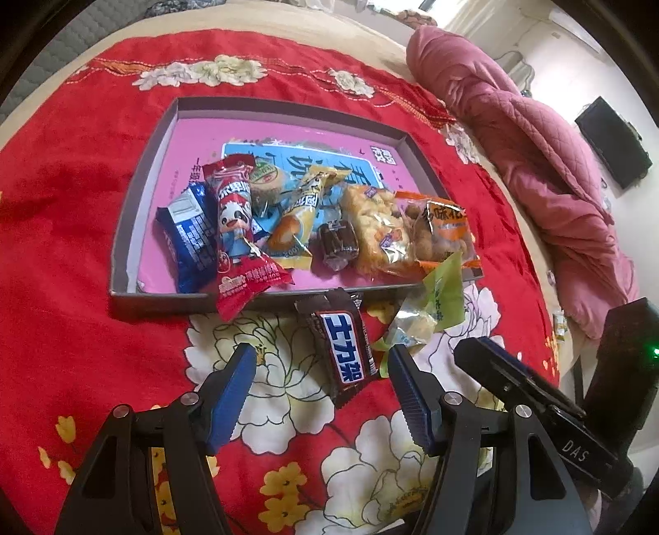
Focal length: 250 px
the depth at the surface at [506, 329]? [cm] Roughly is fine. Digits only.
24
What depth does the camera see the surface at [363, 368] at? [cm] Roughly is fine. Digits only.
15
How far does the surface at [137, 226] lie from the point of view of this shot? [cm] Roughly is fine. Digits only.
14
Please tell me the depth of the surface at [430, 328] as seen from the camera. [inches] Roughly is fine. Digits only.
7
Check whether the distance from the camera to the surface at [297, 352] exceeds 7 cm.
Yes.
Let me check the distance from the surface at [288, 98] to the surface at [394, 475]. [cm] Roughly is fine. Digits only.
42
